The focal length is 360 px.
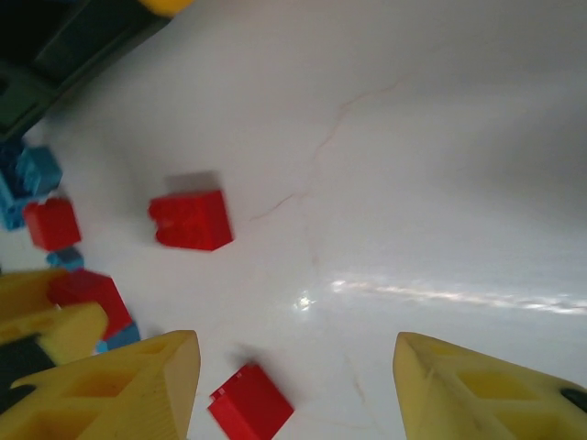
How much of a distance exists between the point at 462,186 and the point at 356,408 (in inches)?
5.37

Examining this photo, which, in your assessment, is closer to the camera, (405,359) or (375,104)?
(405,359)

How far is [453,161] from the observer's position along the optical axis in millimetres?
130

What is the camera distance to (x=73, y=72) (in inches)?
7.94

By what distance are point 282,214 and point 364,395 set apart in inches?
4.17

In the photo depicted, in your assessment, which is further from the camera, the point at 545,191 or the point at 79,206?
the point at 79,206

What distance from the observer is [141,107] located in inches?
9.01

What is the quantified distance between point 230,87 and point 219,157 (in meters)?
0.038

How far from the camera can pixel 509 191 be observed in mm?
122

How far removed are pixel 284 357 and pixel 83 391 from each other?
6.45 inches

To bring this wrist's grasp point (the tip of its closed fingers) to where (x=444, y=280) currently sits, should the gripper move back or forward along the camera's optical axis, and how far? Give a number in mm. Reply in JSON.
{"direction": "forward", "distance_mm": 51}

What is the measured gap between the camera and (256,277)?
0.213 m

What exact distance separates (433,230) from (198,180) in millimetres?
138

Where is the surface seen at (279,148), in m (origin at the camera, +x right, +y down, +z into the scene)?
(-0.006, -0.035, 0.174)

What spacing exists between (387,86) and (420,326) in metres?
0.102

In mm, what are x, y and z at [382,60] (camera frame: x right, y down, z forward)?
(34, -60, 134)

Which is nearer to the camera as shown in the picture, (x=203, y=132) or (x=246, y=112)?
(x=246, y=112)

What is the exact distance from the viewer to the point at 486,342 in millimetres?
143

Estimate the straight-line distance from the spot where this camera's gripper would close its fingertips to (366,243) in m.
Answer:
0.078

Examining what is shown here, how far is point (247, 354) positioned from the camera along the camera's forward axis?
0.795 ft

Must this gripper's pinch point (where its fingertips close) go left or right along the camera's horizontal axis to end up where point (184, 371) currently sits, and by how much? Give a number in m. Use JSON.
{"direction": "left", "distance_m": 0.026}

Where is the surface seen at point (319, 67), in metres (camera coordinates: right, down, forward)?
(0.012, -0.064, 0.149)

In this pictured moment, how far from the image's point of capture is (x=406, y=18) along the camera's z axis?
12.5cm

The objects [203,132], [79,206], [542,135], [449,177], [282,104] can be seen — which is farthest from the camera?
[79,206]

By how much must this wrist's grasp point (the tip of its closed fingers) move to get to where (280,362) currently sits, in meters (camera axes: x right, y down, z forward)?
(-0.009, 0.055, 0.130)

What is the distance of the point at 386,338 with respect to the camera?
0.561 feet

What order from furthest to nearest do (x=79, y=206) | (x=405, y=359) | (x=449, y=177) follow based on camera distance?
(x=79, y=206)
(x=449, y=177)
(x=405, y=359)
